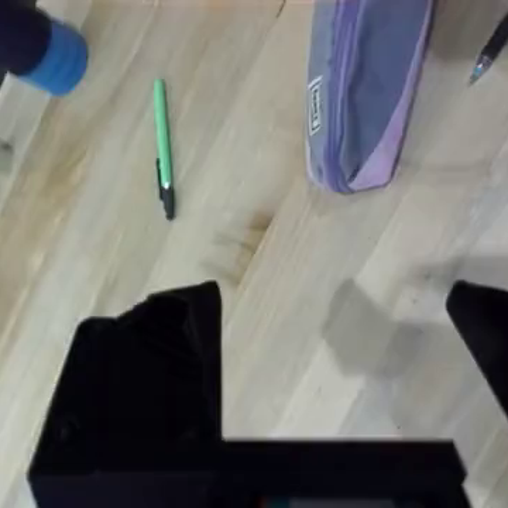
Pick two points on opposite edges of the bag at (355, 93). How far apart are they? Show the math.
True span ≈ 8.1 cm
Endpoints: (307, 88), (411, 99)
Span in pixels = √((411 - 307)² + (99 - 88)²) = 105 px
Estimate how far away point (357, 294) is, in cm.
42.6
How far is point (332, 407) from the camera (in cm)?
42.9
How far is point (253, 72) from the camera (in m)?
0.484
